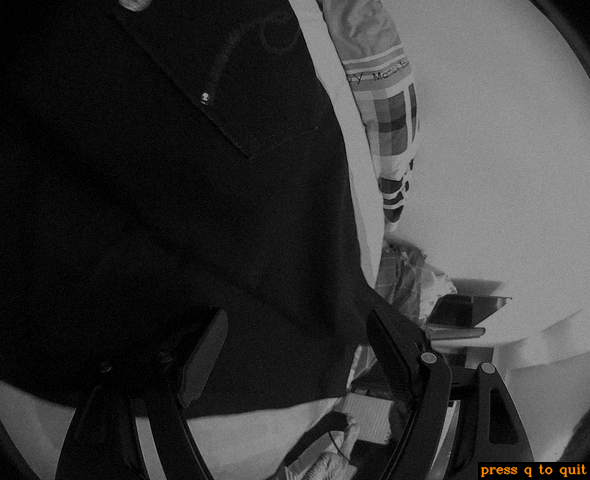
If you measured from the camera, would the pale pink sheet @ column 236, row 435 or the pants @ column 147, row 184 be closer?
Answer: the pants
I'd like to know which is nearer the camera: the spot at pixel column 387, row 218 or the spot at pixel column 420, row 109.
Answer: the spot at pixel column 420, row 109
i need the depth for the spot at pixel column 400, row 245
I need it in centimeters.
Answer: roughly 114.7 cm
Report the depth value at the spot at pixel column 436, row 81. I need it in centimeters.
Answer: roughly 38.3 cm
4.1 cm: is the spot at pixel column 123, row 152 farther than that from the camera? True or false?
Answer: true
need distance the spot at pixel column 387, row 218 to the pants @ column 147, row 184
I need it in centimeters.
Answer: roughly 81.3 cm
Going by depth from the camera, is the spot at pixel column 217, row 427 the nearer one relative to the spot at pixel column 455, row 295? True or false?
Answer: true
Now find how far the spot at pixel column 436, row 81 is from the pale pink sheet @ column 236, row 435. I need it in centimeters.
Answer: roughly 76.7 cm
